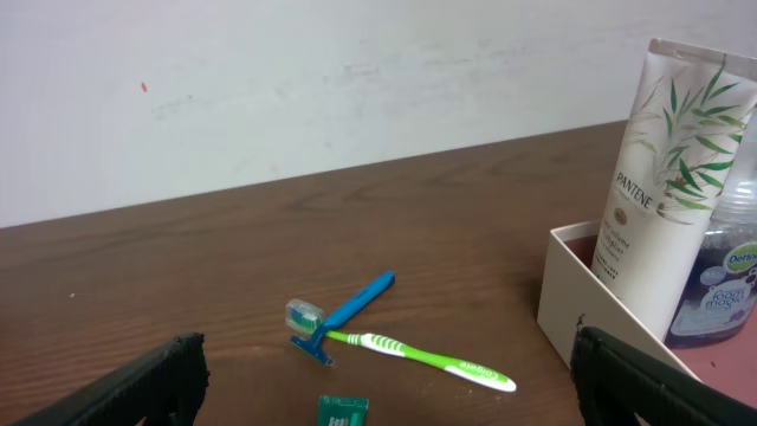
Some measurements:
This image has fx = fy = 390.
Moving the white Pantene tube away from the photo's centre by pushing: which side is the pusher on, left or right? Left
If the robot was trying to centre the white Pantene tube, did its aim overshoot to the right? No
